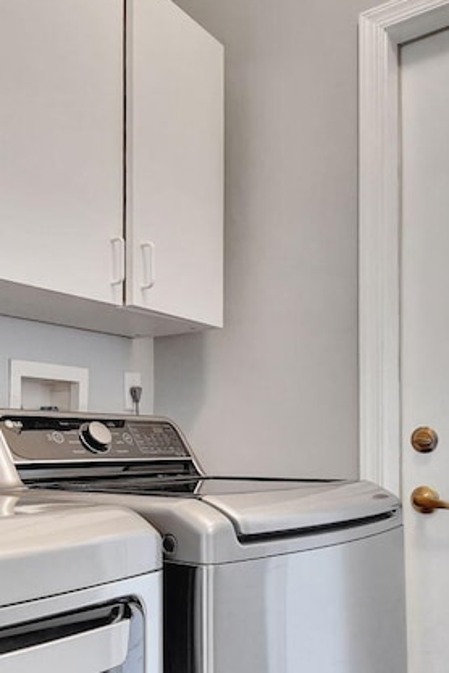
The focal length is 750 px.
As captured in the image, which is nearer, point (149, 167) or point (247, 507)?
point (247, 507)

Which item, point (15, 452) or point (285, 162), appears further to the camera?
point (285, 162)

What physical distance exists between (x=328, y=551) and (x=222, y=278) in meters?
1.01

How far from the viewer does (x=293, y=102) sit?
209 centimetres

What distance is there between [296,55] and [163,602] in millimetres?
1575

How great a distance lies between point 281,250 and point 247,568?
1.16 metres

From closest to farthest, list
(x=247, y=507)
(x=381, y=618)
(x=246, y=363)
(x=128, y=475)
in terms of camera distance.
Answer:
(x=247, y=507) < (x=381, y=618) < (x=128, y=475) < (x=246, y=363)

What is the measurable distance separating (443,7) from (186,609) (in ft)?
4.98

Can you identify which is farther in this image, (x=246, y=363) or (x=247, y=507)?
(x=246, y=363)

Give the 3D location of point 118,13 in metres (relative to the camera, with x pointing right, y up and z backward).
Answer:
(-0.25, 0.75, -1.81)

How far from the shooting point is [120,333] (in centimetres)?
214

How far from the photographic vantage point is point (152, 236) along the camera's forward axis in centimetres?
183

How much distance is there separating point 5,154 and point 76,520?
0.89m

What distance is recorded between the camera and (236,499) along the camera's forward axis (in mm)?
1136

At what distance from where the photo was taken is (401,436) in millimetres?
1855

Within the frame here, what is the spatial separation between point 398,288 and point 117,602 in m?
1.23

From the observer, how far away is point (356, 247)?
192 centimetres

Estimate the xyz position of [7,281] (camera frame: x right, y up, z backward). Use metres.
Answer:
(-0.44, 0.11, -1.48)

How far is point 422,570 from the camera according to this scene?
1.80 metres

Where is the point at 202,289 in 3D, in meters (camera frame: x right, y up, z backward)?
(-0.06, 0.12, -1.98)

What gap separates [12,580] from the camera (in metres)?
0.74

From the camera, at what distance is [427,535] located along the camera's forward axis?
1.81m

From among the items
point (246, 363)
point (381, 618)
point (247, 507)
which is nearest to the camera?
point (247, 507)
